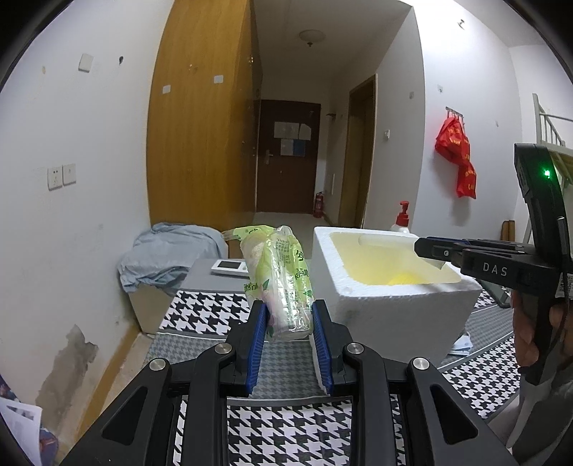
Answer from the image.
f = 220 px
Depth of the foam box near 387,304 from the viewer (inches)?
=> 6.5 in.
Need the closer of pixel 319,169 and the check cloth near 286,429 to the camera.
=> The check cloth near 286,429.
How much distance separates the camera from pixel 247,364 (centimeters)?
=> 7.0 cm.
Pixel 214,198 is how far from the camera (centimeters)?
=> 134.5 cm.
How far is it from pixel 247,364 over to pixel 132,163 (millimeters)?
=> 1454 mm.
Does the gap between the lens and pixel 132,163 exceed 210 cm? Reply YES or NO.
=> NO.
